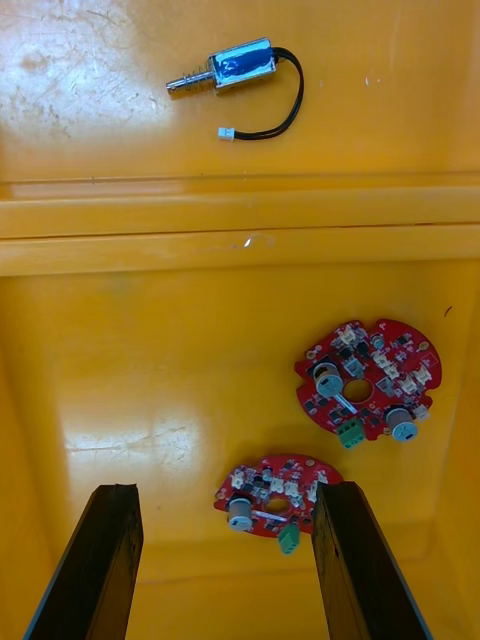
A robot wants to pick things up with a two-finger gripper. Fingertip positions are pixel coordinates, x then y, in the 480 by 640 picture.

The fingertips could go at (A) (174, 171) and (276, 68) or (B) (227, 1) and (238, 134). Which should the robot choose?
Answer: B

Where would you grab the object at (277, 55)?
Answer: [[228, 25], [241, 112]]

